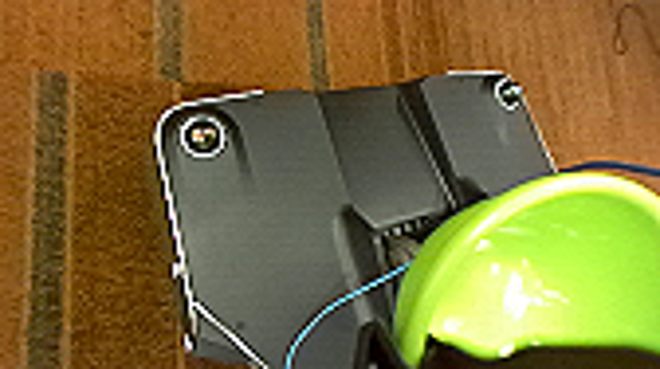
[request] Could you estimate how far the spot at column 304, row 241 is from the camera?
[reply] 45.6 centimeters
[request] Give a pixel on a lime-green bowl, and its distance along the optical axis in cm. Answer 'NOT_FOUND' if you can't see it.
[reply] column 536, row 268, 13.9 centimeters
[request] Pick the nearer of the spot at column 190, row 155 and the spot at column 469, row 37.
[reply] the spot at column 190, row 155
